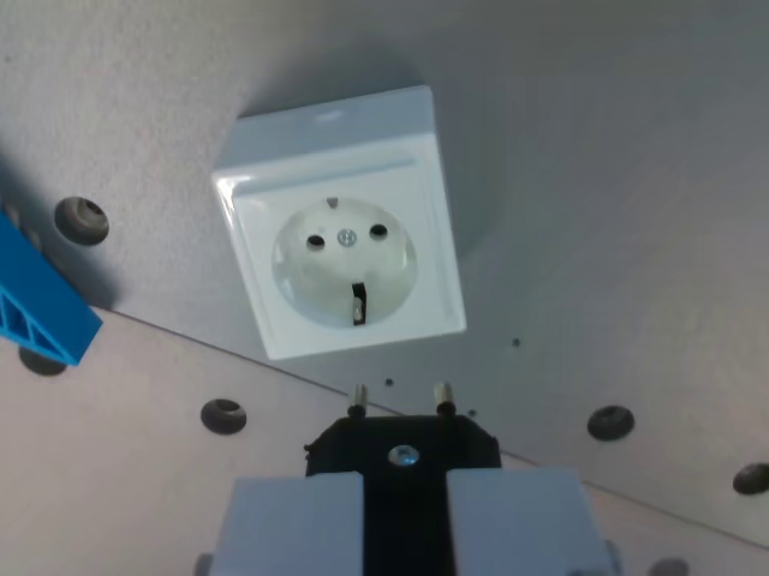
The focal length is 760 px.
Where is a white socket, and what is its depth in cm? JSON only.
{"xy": [332, 192], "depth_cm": 19.1}
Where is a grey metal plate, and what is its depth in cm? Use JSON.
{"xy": [604, 123], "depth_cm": 23.3}
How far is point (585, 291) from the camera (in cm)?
26.2
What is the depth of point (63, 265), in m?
0.257
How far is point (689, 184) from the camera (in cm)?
24.3
